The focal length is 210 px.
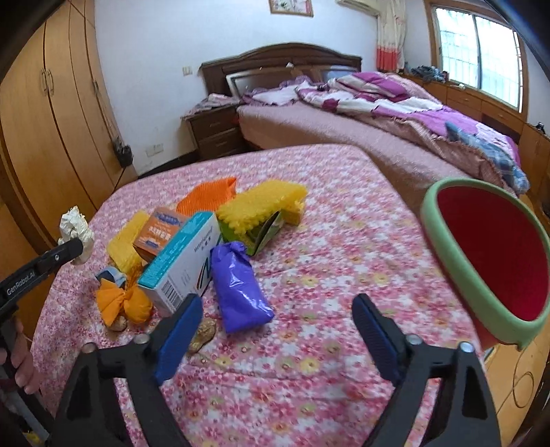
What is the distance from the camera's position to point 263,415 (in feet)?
0.326

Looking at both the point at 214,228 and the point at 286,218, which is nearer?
the point at 214,228

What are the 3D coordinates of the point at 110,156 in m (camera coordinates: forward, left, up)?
(1.033, 1.136, 0.563)

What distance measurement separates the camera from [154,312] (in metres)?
0.164

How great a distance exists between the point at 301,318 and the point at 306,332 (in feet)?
0.040

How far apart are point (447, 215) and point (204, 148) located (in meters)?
1.787

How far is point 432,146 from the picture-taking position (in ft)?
1.745

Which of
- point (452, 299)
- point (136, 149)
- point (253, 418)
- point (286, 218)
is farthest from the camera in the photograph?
point (136, 149)

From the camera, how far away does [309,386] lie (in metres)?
0.111

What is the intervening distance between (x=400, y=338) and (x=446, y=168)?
684 mm

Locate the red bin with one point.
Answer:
[495,251]

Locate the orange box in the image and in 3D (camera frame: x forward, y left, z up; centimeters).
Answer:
(162, 230), at (16.8, 10.1, 0.7)

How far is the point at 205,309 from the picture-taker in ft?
0.529

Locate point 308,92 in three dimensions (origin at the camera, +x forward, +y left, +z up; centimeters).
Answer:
(147.8, -28.3, 125.6)

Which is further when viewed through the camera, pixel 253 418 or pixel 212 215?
pixel 212 215

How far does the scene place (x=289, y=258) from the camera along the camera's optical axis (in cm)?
19.0

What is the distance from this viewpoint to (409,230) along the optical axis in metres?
0.189

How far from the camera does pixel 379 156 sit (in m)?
0.624

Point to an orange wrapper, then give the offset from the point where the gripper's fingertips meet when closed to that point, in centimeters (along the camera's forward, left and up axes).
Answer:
(122, 304), offset (2.2, 14.4, -2.5)

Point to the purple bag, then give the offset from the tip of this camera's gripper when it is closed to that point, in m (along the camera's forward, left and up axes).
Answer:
(239, 285), offset (0.020, 0.028, 0.002)

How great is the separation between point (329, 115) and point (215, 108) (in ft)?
3.294

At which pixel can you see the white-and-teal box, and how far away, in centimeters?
(182, 261), 14.1 centimeters
